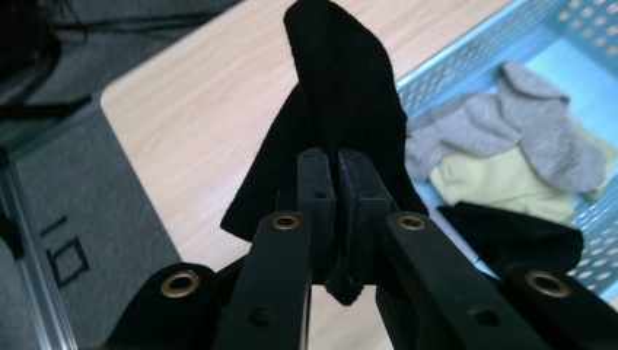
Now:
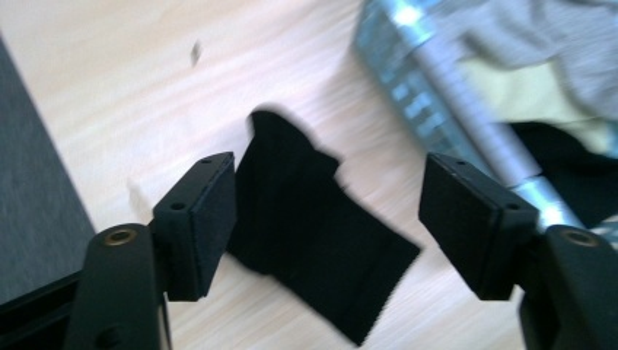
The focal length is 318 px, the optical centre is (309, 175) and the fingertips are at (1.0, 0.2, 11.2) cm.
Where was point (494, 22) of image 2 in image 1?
[468, 122]
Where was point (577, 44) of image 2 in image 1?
[536, 132]
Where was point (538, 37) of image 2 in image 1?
[503, 130]
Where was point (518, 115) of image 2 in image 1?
[494, 193]
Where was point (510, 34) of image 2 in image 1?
[482, 130]
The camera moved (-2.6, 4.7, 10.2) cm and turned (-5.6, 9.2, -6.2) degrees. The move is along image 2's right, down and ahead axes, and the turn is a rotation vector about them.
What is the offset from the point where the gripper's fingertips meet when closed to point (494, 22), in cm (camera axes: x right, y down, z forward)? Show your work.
Same point in image 1: (468, 122)
Lens distortion: small
Without the rotation = (468, 122) rotated by (5.6, -9.2, 6.2) degrees = (417, 108)
Disparity in y = 108 − 22 = 86 px
Pixels from centre = 108 − 175 = -67 px
Depth = (focal length × move down − pixels from centre × move ahead) / disparity = (318 × 4.7 − (-67) × 10.2) / 86 = (1494.6 − (-683.4)) / 86 = 2178 / 86 = 25.3 cm
Right of the camera ≈ 15.0 cm
Down from the camera ≈ -12.3 cm
From the fingertips = (right, down, depth) − fingertips = (15.0, -12.3, 25.3) − (1.0, 0.2, 11.2) = (14.0, -12.5, 14.1) cm
Would closing now pinch that exact spot? no
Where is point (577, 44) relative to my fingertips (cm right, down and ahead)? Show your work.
Same point in image 1: (536, 132)
Lens distortion: small
Without the rotation = (536, 132) rotated by (5.6, -9.2, 6.2) degrees = (473, 126)
Disparity in x = 473 − 577 = -104 px
Pixels from centre = 473 − 309 = 164 px
Depth = (focal length × move right − pixels from centre × move ahead) / disparity = (318 × (-2.6) − 164 × 10.2) / (-104) = (-826.8 − 1672.8) / (-104) = -2499.6 / (-104) = 24.0 cm
Right of the camera ≈ 20.5 cm
Down from the camera ≈ -10.0 cm
From the fingertips = (right, down, depth) − fingertips = (20.5, -10.0, 24.0) − (1.0, 0.2, 11.2) = (19.5, -10.2, 12.8) cm
Would closing now pinch that exact spot? no
